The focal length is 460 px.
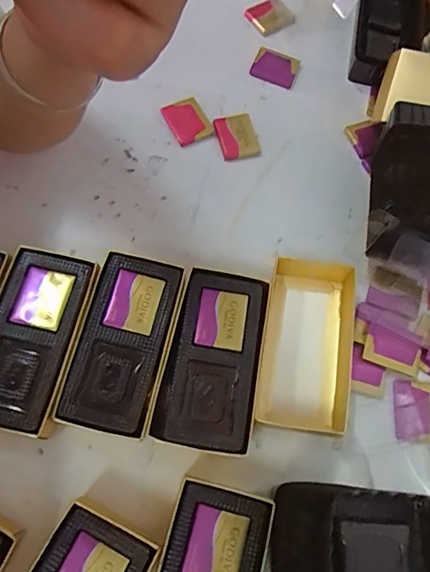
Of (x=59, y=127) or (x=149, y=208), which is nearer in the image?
(x=59, y=127)

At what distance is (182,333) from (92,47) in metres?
0.21

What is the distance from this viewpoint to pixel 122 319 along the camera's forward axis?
29.6 cm

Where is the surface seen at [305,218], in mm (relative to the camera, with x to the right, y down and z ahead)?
(73, -55, 371)

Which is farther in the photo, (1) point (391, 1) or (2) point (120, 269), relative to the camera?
(1) point (391, 1)

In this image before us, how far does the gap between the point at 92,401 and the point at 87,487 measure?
2.25 inches

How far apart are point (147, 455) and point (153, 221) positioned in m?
0.17

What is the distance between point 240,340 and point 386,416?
12.0cm

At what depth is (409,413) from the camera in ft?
1.05

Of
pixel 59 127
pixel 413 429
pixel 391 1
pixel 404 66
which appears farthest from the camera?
pixel 391 1

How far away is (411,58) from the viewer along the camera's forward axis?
35.5cm

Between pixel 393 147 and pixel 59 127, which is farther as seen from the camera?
pixel 393 147

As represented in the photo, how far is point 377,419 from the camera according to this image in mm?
320

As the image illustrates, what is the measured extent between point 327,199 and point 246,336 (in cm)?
15.0

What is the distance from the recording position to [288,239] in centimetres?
35.9

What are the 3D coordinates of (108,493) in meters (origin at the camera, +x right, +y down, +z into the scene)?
(-0.067, 0.130, 0.287)

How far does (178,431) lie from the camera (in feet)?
0.90

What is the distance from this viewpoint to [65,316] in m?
0.29

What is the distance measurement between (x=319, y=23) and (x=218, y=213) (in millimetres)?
240

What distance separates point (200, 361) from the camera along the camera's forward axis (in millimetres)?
292

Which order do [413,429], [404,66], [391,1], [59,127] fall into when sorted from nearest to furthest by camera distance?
[59,127] < [413,429] < [404,66] < [391,1]

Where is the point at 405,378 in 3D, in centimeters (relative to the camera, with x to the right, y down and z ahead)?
(13.6, 6.6, 32.6)

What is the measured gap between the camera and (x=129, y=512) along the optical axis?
0.28m
